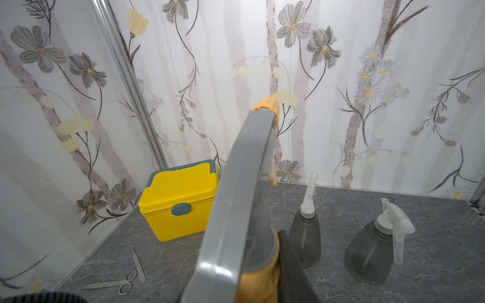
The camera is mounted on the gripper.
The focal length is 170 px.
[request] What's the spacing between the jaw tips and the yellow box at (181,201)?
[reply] 416 mm
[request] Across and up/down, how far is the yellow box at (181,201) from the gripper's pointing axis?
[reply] left: 178 mm, down: 242 mm
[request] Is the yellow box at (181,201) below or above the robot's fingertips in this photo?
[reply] above
